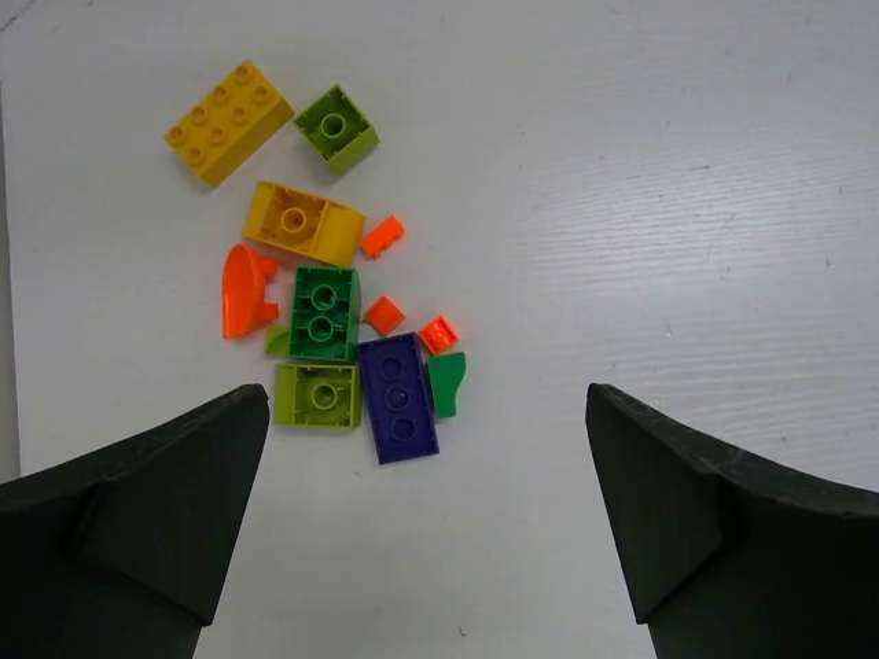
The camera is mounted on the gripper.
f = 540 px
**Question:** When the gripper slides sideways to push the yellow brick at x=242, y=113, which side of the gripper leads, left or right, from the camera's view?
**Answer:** left

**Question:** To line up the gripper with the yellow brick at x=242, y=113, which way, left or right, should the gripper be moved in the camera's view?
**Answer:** left

